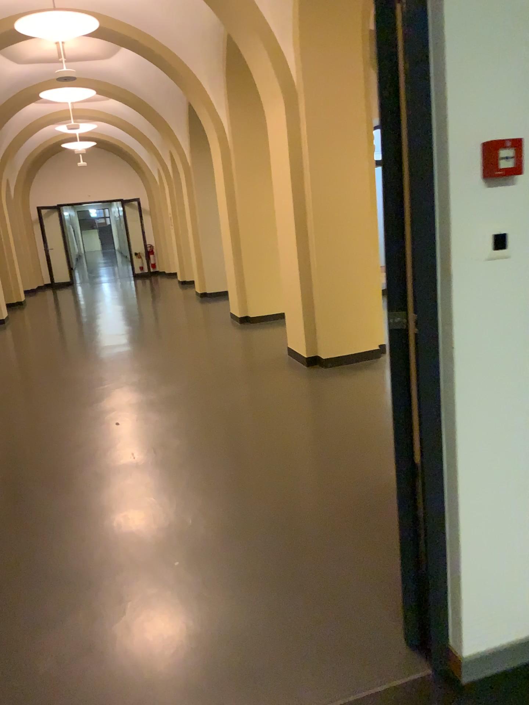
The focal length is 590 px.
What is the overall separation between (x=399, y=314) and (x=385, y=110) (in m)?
0.55

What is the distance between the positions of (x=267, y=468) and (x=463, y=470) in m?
1.80

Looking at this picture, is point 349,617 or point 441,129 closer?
point 441,129

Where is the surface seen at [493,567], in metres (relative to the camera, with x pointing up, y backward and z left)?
(-0.65, -1.70, -0.67)

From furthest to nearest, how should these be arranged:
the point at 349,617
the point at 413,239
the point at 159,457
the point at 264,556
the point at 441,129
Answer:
1. the point at 159,457
2. the point at 264,556
3. the point at 349,617
4. the point at 413,239
5. the point at 441,129

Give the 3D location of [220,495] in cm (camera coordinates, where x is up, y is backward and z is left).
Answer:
(-80, -309, 23)

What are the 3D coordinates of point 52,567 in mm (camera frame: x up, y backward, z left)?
(-977, -2572, 926)

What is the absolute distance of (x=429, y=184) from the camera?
4.89 feet

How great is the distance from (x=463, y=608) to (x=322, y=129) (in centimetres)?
408

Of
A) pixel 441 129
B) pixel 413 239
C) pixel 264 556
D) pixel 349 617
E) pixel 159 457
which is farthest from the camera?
pixel 159 457

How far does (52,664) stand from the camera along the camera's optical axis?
2.00 meters

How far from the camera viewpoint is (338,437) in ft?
12.1

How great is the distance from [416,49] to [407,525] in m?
1.33

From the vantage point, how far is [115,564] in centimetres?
254

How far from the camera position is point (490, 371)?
154 centimetres

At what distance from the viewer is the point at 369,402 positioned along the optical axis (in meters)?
4.29

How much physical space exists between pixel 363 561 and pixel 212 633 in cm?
68

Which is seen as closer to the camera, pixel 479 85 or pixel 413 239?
pixel 479 85

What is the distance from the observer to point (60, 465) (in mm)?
3680

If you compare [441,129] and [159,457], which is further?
[159,457]

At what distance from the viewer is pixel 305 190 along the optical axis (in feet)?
16.2

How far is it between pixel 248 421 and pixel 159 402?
0.95m

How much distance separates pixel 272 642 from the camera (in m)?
2.00
